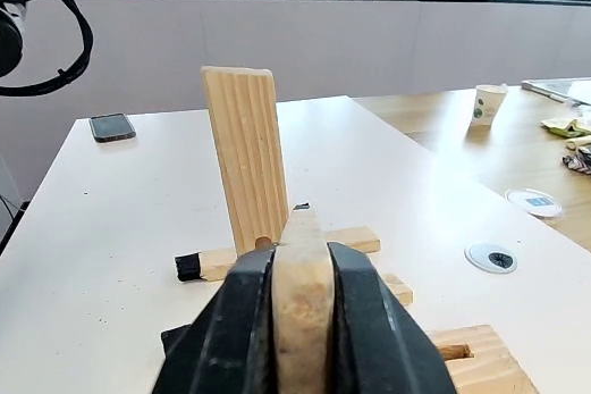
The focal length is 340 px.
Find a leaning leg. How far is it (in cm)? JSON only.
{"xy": [247, 157], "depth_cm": 19.5}
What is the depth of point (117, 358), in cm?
31.2
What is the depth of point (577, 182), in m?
0.619
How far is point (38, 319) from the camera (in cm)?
34.8
